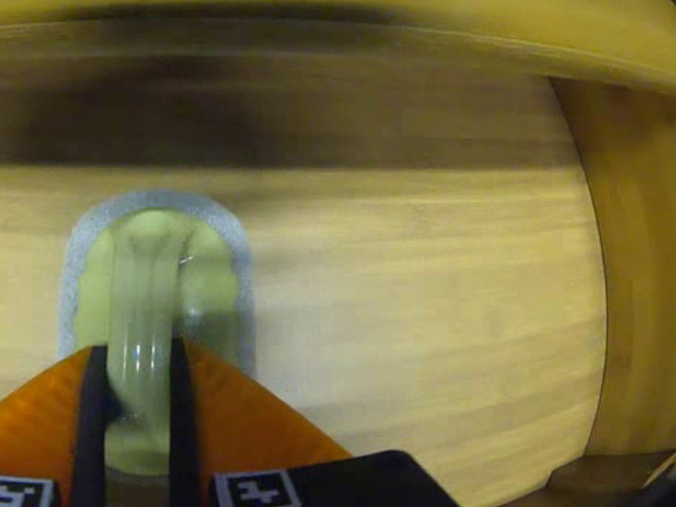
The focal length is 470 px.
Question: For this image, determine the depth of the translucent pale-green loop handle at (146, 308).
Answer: I'd estimate 5.7 inches.

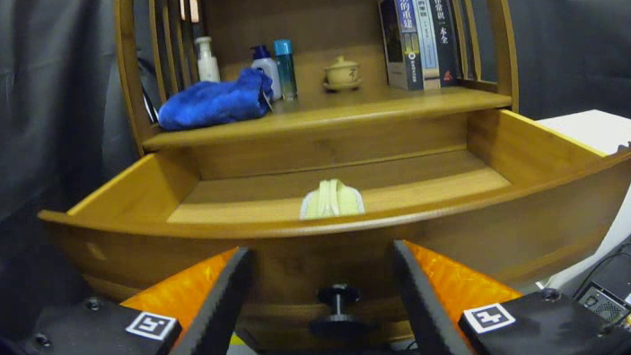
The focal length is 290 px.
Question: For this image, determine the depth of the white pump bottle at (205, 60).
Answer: I'd estimate 22.8 inches.

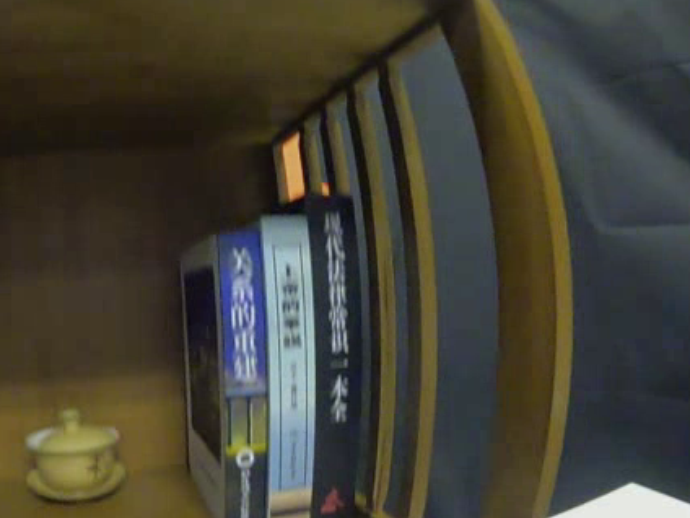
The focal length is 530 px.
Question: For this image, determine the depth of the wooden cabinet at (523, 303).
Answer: I'd estimate 9.6 inches.

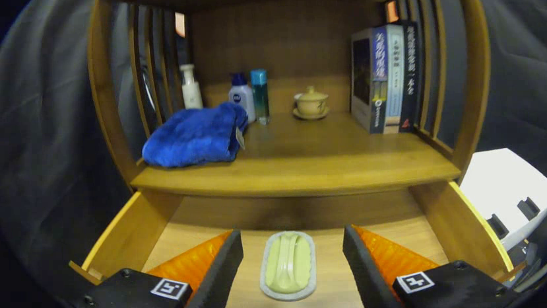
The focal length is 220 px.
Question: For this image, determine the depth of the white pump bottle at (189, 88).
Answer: I'd estimate 19.5 inches.

